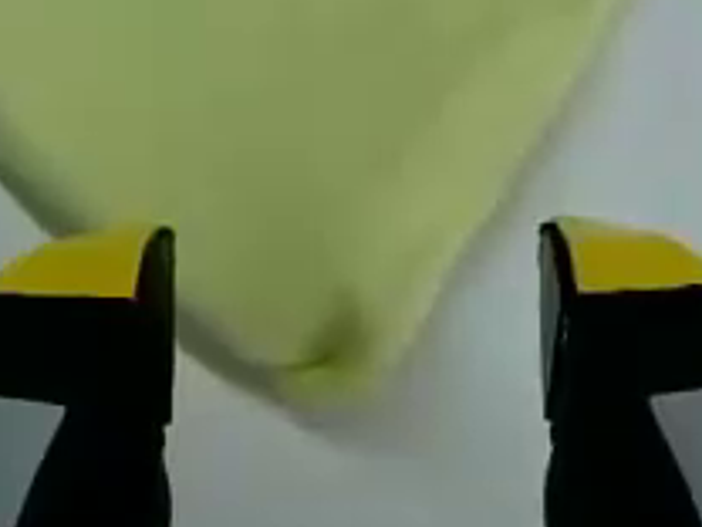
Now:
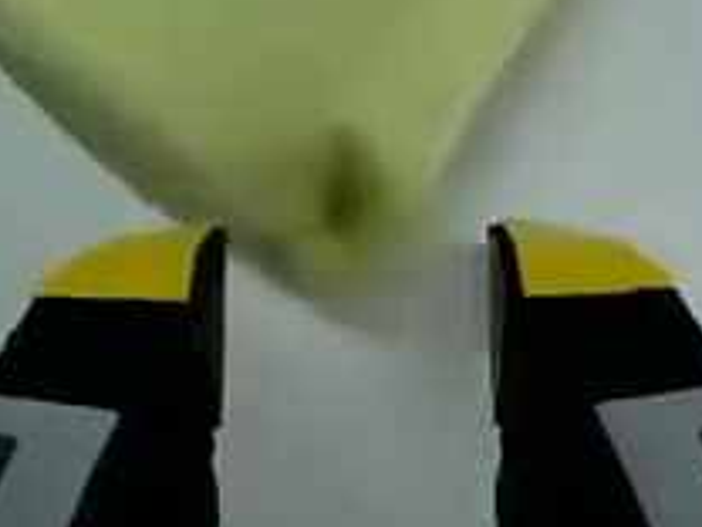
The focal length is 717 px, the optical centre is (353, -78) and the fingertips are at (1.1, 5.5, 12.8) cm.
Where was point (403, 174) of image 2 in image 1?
[388, 321]
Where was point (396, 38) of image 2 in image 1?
[373, 189]
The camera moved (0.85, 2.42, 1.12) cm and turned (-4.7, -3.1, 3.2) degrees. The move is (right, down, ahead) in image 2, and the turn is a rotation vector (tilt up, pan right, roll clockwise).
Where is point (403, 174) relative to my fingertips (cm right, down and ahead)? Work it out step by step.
In image 1: (388, 321)
Lens distortion: too large to triangulate
Depth by eye: about 13.9 cm
Right of the camera: about 1.0 cm
Down from the camera: about 5.1 cm
Offset = (right, down, depth) - fingertips = (1.0, 5.1, 13.9) - (1.1, 5.5, 12.8) = (-0.1, -0.4, 1.1) cm
Between the fingers? maybe
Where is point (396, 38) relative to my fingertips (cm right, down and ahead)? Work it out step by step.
In image 1: (373, 189)
Lens distortion: too large to triangulate
Depth by eye: about 16.3 cm
Right of the camera = (x - centre x) * depth / focal length = (396 - 353) * 16.3 / 717 = 1.0 cm
Down from the camera = (y - centre y) * depth / focal length = (38 - (-78)) * 16.3 / 717 = 2.6 cm
Offset = (right, down, depth) - fingertips = (1.0, 2.6, 16.3) - (1.1, 5.5, 12.8) = (-0.1, -2.9, 3.5) cm
Between the fingers? no
